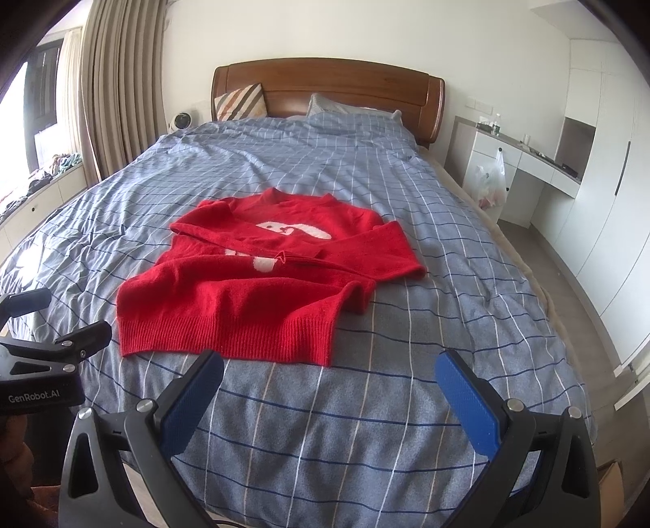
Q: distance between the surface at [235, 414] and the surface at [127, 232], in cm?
46.3 centimeters

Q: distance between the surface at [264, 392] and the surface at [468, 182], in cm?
177.1 centimeters

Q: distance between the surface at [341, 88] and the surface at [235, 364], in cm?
187.8 centimeters

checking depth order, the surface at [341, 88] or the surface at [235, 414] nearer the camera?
the surface at [235, 414]

